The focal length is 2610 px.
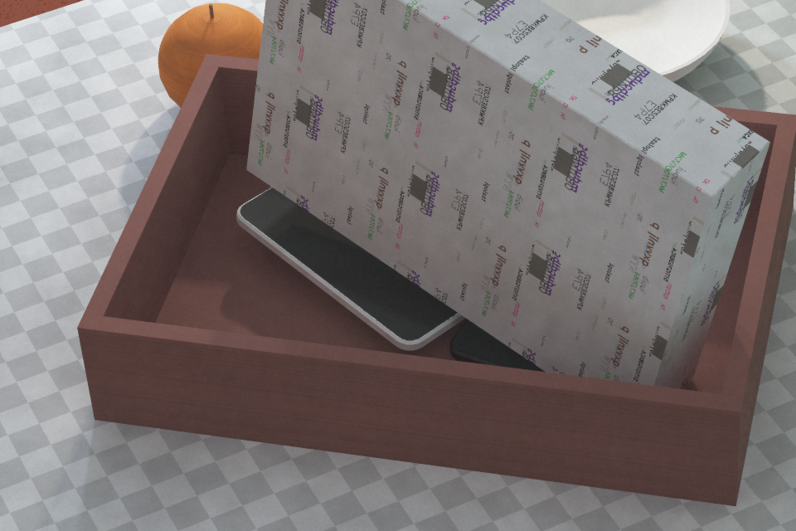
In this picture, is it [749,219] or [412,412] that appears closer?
[412,412]

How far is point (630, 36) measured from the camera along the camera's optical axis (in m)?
1.786

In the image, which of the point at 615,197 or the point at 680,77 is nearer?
the point at 615,197

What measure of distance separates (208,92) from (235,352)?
0.239 meters

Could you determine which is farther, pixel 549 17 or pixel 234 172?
pixel 234 172

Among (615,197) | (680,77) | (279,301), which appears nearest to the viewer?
(615,197)

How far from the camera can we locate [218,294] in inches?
63.58

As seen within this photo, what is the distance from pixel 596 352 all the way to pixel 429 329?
0.384 ft

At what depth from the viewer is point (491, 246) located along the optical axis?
1493mm

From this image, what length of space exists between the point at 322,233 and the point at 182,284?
9.4cm

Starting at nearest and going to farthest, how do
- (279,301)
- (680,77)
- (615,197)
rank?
1. (615,197)
2. (279,301)
3. (680,77)

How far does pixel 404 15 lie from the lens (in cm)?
142.9

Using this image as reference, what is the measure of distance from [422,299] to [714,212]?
25.5 cm

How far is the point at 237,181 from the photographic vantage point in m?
1.696

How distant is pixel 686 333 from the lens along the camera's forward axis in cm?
146.6

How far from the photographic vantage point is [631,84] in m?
1.402

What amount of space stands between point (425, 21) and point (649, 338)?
0.215m

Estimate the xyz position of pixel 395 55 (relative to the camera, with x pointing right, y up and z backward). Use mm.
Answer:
(-2, 117, -1453)

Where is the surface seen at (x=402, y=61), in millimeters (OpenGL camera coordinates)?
(3, 113, -1452)

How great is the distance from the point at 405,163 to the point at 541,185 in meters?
0.100

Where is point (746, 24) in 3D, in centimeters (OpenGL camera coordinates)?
(24.0, 16.6, -179.5)

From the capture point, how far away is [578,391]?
1.433 meters

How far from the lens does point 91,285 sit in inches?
64.26
